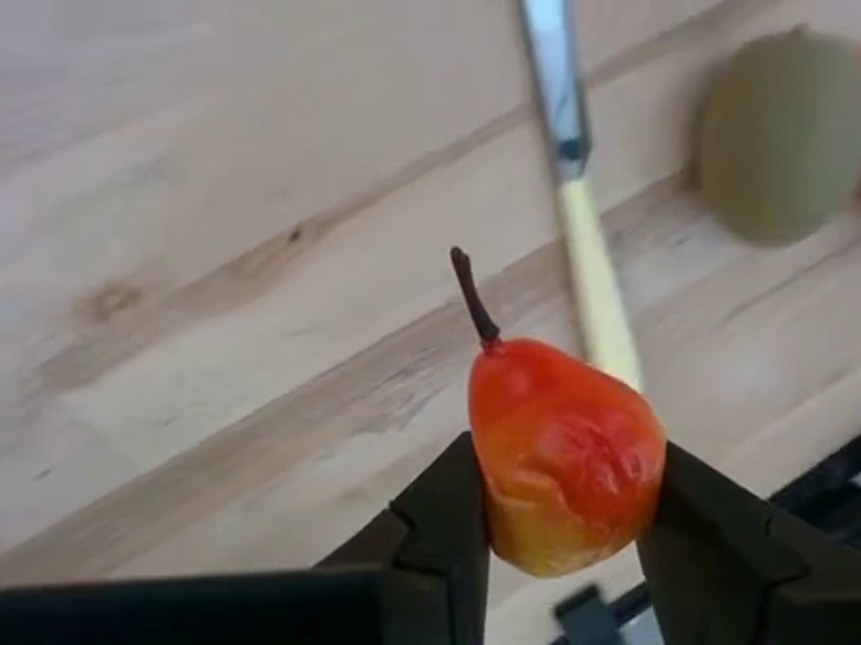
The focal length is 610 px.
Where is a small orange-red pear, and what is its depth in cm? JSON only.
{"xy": [562, 454], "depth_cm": 8.3}
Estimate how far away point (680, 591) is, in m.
0.082
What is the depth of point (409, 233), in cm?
20.2
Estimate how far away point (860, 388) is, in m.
0.314
